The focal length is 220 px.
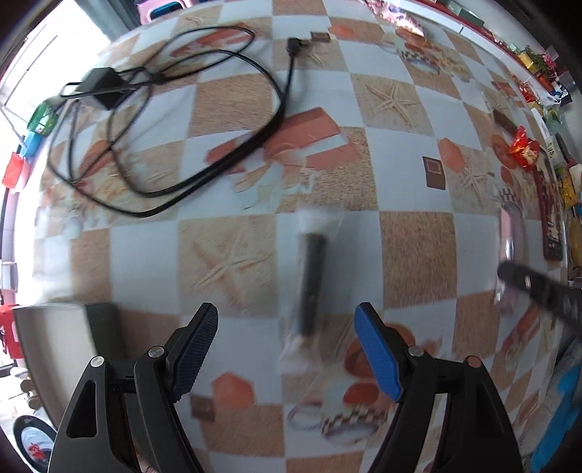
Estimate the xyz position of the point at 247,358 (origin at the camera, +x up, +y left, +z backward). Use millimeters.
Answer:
(-74, 27, -137)

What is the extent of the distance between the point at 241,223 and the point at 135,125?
0.506 feet

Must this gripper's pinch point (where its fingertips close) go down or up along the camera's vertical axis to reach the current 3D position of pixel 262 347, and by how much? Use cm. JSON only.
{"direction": "down", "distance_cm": 3.0}

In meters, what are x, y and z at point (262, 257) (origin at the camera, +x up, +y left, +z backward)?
(-0.006, 0.016, -0.142)

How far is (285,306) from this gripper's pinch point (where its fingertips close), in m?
0.009

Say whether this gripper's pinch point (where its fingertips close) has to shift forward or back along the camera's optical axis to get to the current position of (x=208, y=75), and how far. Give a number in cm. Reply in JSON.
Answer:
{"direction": "forward", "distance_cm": 2.5}

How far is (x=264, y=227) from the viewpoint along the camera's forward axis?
5.64 inches

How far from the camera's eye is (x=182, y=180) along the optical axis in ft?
0.482

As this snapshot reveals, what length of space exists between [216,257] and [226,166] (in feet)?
0.210

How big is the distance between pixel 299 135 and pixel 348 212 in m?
0.067

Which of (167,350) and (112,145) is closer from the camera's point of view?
(167,350)

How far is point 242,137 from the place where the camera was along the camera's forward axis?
0.149 metres

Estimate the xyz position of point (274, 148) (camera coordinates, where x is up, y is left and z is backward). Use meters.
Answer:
(0.071, 0.009, -0.147)

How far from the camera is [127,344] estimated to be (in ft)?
0.454

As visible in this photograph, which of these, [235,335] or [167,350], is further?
[235,335]

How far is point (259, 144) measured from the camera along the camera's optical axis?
14.8cm

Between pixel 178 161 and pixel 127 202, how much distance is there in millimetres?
56

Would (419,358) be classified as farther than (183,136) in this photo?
No

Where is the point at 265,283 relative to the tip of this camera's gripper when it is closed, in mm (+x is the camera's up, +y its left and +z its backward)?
(13, 13, -10)

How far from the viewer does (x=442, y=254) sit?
0.456 feet

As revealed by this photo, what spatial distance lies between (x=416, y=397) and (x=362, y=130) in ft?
0.553

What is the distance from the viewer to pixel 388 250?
14.0 centimetres

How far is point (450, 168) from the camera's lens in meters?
0.144

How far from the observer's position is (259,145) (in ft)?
0.485

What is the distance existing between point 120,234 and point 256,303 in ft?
0.410
